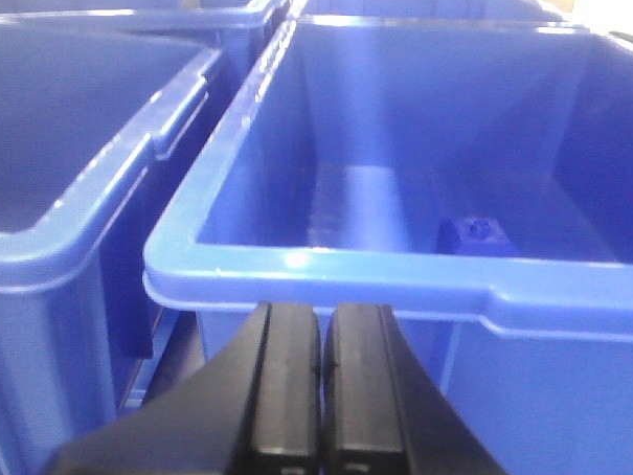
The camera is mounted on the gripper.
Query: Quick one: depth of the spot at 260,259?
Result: 177 millimetres.
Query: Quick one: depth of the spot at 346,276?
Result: 173 millimetres.
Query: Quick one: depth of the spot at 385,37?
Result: 562 millimetres.
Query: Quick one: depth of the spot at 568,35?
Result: 556 millimetres.
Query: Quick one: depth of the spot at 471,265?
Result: 181 millimetres.
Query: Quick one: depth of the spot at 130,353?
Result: 288 millimetres.
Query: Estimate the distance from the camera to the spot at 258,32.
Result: 486 millimetres.
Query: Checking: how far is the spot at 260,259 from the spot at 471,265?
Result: 73 millimetres.
